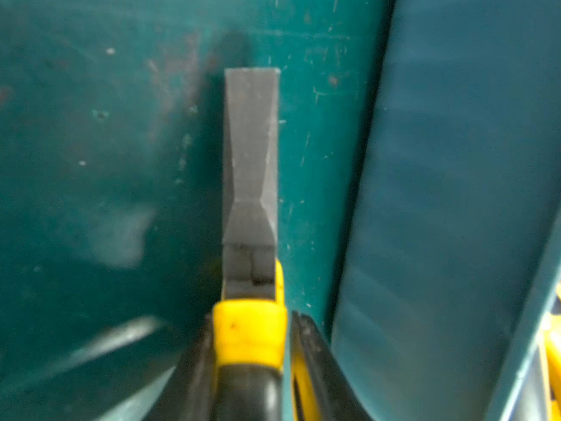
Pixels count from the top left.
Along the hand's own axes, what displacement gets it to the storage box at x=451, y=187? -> right by 2.3 in, then up by 1.7 in, then forward by 0.5 in
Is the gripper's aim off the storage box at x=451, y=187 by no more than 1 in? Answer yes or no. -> no
